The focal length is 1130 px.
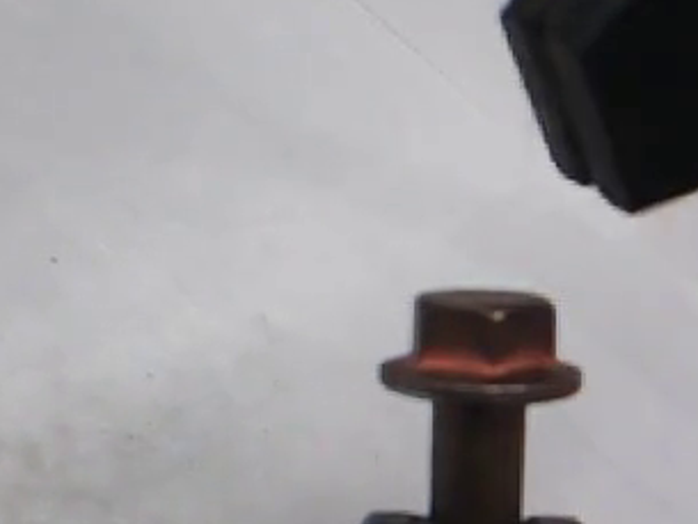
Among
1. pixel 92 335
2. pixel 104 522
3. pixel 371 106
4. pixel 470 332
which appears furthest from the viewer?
pixel 371 106

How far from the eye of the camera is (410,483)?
47.2 centimetres

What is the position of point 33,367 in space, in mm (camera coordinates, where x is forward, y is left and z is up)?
(428, 115, -39)

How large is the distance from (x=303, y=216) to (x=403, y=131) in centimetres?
15.7

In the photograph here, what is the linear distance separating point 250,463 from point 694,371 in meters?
0.333

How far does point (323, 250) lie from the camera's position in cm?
57.6

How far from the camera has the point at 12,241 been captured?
1.561ft

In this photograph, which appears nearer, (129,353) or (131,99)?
(129,353)

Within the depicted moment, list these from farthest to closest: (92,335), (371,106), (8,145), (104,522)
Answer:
1. (371,106)
2. (8,145)
3. (92,335)
4. (104,522)

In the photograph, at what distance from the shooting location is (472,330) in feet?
0.355

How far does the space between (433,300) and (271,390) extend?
370 millimetres

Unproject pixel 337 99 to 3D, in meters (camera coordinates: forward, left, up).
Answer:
(0.716, 0.007, 0.102)

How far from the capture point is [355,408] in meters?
0.492

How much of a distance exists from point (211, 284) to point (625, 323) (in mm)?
279

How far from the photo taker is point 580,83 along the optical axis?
98mm

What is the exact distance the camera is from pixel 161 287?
1.624ft

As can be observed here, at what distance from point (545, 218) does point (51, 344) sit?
0.380m

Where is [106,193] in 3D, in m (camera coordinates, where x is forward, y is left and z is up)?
(0.529, 0.109, 0.031)

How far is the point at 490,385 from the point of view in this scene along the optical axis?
106 millimetres

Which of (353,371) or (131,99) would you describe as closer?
(353,371)

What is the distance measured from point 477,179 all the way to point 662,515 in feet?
0.875

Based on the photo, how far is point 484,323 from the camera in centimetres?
10.7

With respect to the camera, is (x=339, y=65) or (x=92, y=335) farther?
(x=339, y=65)
